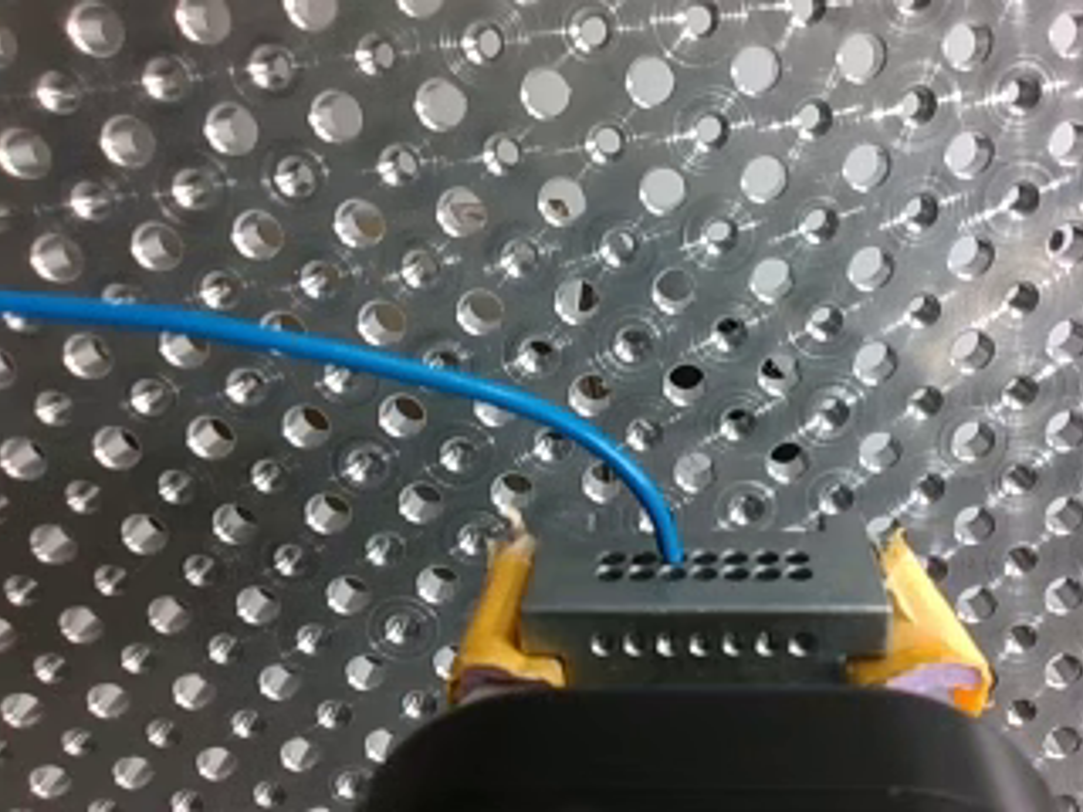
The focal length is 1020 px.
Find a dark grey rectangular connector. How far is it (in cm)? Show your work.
Pixel: (769, 607)
Endpoints: (522, 609), (887, 604)
Size in pixels = sqrt((887 - 522)**2 + (609 - 604)**2) = 365 px
Physical size ~ 4.3 cm
Depth = focal length * physical size / size in pixels = 1020 * 4.3 / 365 = 12.0 cm
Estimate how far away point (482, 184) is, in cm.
19.9
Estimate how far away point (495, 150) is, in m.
0.198
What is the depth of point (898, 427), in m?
0.219
